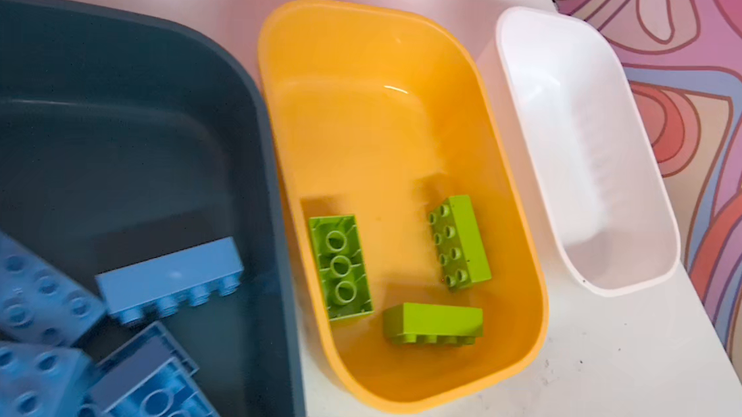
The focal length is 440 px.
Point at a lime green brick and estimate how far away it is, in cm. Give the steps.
Pixel: (446, 325)
Opposite edges: (383, 322), (482, 324)
Size in pixels = √((482 − 383)² + (324 − 322)²) = 99 px
Real size ≈ 7.0 cm
Depth = focal length × real size ÷ size in pixels = 440 × 7.0 ÷ 99 = 31.1 cm
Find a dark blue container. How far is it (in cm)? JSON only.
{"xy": [70, 122], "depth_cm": 25.0}
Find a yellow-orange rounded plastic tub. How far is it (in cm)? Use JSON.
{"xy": [385, 133], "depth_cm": 35.7}
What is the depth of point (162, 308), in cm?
22.5
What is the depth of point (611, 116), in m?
0.449
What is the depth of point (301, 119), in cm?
32.2
